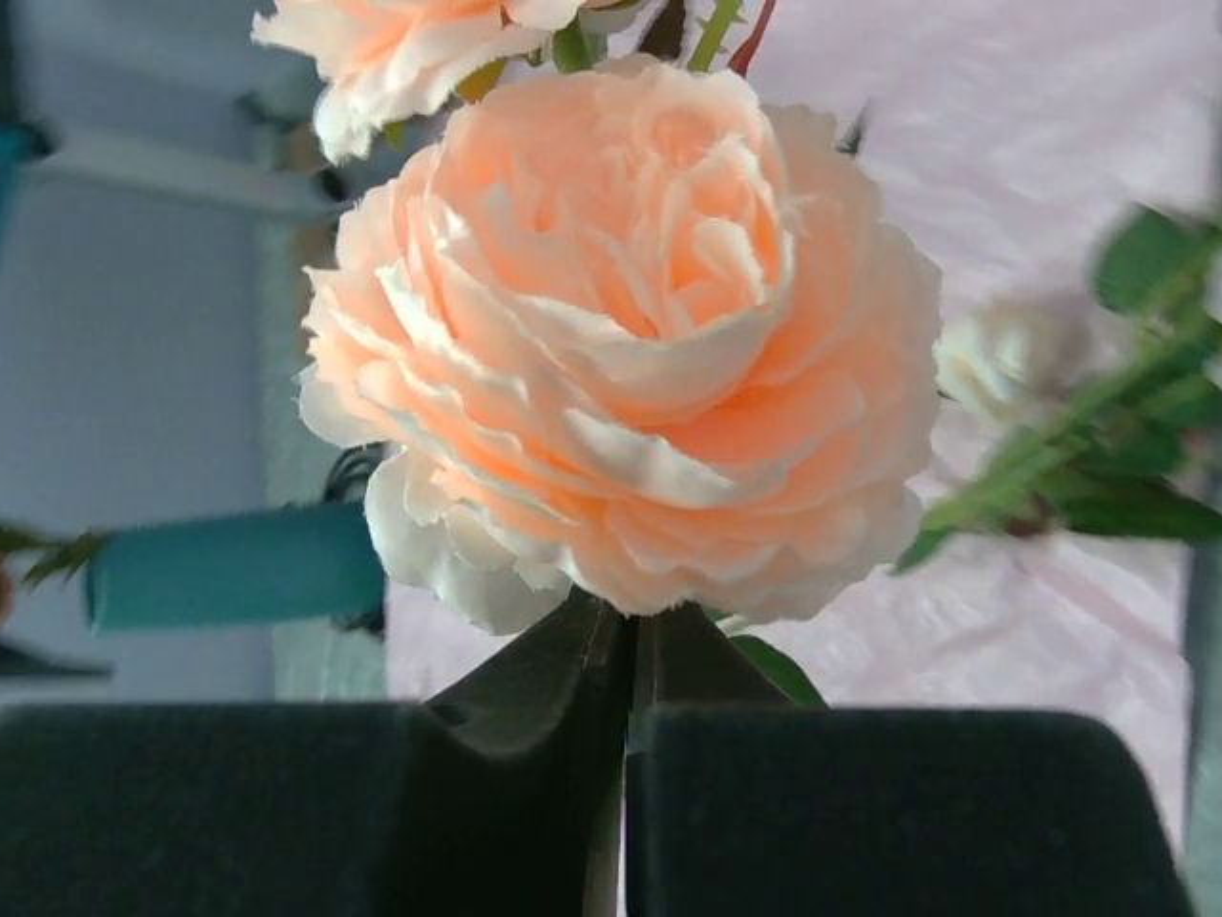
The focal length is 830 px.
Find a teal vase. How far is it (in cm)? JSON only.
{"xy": [260, 568], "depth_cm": 61.6}
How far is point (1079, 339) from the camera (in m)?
0.309
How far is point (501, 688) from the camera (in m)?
0.081
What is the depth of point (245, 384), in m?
0.934
